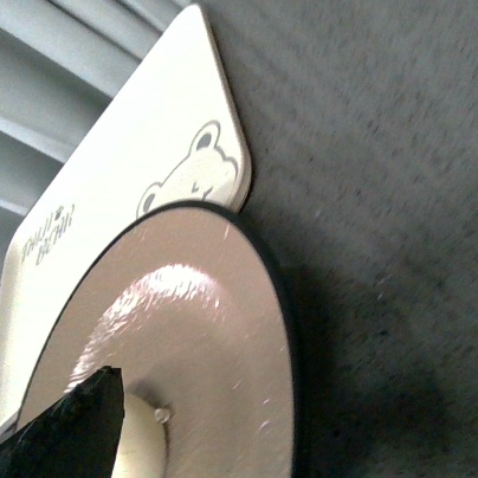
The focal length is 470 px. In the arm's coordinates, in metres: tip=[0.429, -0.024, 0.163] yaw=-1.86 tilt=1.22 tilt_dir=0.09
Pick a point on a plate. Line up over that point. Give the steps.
Plate: at (204, 342)
Where the gripper would land: (455, 436)
Error right in the picture ≈ -0.098 m
Error up in the picture ≈ 0.051 m
Picture right, in the arm's axes = (cos(yaw), sin(yaw)) = (cos(-1.86), sin(-1.86)) = (-0.285, -0.958)
Picture up, in the arm's axes = (-sin(yaw), cos(yaw)) = (0.958, -0.285)
Move = error right × picture right + error up × picture up = -0.098 × (-0.285, -0.958) + 0.051 × (0.958, -0.285) = (0.077, 0.079) m
Goal = tip + move = (0.429, -0.024) + (0.077, 0.079) = (0.506, 0.055) m
Distance to move = √(0.077² + 0.079²) = 0.110 m
Already lined up (within 0.02 m)? 0.110 ≥ 0.02, so no
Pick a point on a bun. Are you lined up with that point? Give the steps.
Bun: at (136, 470)
Where the gripper would land: (455, 436)
Error right in the picture ≈ -0.122 m
Error up in the picture ≈ -0.003 m
Picture right, in the arm's axes = (cos(yaw), sin(yaw)) = (cos(-1.86), sin(-1.86)) = (-0.285, -0.958)
Picture up, in the arm's axes = (-sin(yaw), cos(yaw)) = (0.958, -0.285)
Move = error right × picture right + error up × picture up = -0.122 × (-0.285, -0.958) + (-0.003) × (0.958, -0.285) = (0.032, 0.118) m
Goal = tip + move = (0.429, -0.024) + (0.032, 0.118) = (0.461, 0.094) m
Distance to move = √(0.032² + 0.118²) = 0.122 m
Lined up (within 0.02 m)? 0.122 ≥ 0.02, so no
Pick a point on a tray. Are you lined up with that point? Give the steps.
Tray: at (122, 211)
Where the gripper would land: (455, 436)
Error right in the picture ≈ -0.233 m
Error up in the picture ≈ 0.207 m
Picture right, in the arm's axes = (cos(yaw), sin(yaw)) = (cos(-1.86), sin(-1.86)) = (-0.285, -0.958)
Picture up, in the arm's axes = (-sin(yaw), cos(yaw)) = (0.958, -0.285)
Move = error right × picture right + error up × picture up = -0.233 × (-0.285, -0.958) + 0.207 × (0.958, -0.285) = (0.265, 0.164) m
Goal = tip + move = (0.429, -0.024) + (0.265, 0.164) = (0.694, 0.140) m
Distance to move = √(0.265² + 0.164²) = 0.312 m
Lined up (within 0.02 m)? 0.312 ≥ 0.02, so no
